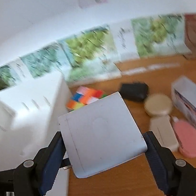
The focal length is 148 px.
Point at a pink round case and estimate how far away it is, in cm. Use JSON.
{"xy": [190, 140], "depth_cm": 19.8}
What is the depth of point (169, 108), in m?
0.253
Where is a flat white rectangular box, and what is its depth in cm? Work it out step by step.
Location: (103, 134)
Opposite edges: (66, 150), (134, 121)
Span in the image = sqrt((134 - 66)**2 + (150 - 121)**2) = 74 px
True span ~ 5.5 cm
Depth = focal length * true span / span in the image = 148 * 5.5 / 74 = 11.0 cm
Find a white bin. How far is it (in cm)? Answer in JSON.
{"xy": [19, 130], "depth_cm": 33.6}
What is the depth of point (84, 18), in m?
0.360
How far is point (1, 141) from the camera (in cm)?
31.8
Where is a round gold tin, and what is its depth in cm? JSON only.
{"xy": [157, 104], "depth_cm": 26.5}
